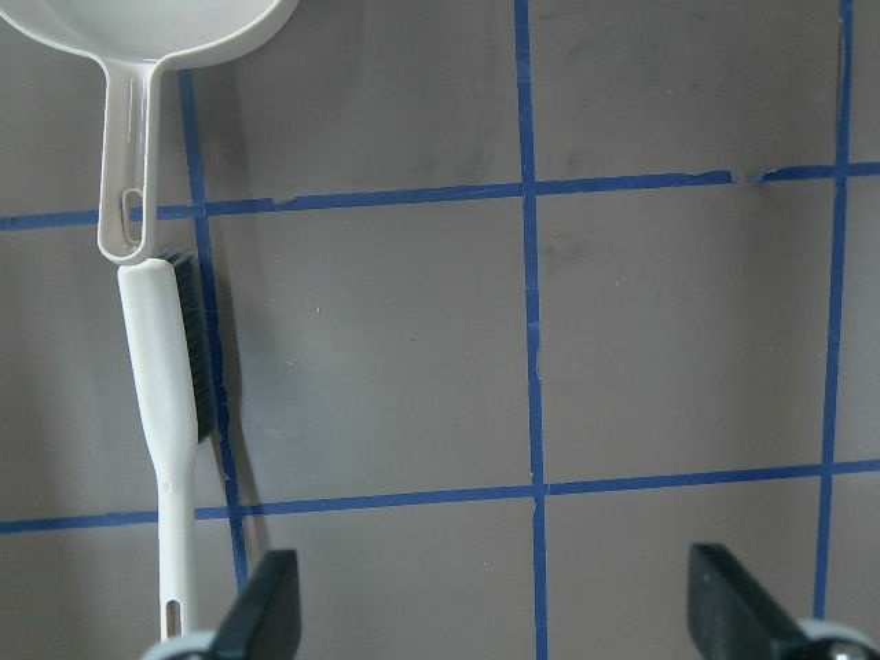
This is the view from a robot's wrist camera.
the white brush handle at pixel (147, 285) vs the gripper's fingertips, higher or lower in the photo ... higher
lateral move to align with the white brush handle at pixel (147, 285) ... left 20.7 cm
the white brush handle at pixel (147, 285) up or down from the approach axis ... up
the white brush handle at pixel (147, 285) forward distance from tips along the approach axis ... 26.6 cm
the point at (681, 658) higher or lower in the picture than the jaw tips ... lower
